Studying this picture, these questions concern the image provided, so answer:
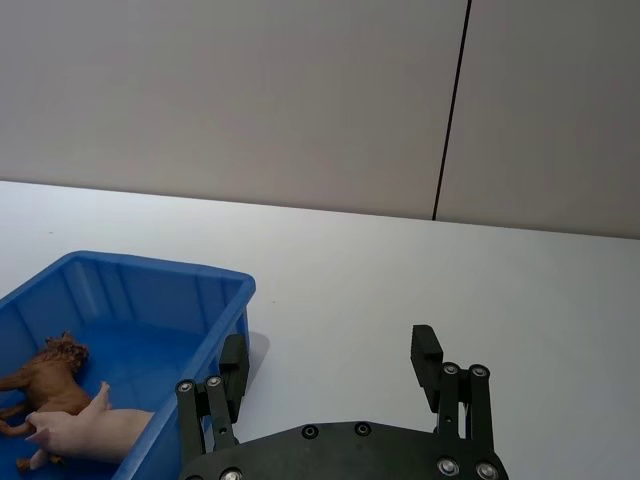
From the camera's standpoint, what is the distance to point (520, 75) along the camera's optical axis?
45.1 centimetres

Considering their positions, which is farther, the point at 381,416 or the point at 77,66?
the point at 77,66

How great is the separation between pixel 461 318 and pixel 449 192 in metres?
0.215

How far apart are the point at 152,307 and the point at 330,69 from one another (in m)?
0.345

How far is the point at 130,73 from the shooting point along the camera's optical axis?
0.530 meters

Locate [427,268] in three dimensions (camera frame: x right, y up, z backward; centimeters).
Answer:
(12.7, -3.2, -45.5)

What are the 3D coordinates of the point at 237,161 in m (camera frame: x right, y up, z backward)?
(-0.117, 0.115, -0.572)

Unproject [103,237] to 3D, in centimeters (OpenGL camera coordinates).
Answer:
(-27.5, 0.4, -50.3)

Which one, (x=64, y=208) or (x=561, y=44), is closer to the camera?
(x=561, y=44)

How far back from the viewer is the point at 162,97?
0.540 m

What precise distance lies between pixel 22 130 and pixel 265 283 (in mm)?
486

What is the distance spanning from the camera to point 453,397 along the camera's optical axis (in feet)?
0.455

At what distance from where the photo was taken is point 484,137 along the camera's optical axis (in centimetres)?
49.4

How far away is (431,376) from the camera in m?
0.151

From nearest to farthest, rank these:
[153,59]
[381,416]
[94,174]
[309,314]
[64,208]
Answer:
[381,416]
[309,314]
[153,59]
[64,208]
[94,174]

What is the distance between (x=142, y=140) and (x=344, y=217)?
1.049 ft

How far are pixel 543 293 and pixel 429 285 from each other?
120mm

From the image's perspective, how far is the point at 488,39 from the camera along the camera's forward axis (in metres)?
0.440

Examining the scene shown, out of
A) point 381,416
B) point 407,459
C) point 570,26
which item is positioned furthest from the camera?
point 570,26

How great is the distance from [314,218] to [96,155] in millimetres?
357

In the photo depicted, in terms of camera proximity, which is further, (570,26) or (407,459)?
(570,26)

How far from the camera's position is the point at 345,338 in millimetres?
359

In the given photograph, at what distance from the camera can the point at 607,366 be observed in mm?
334
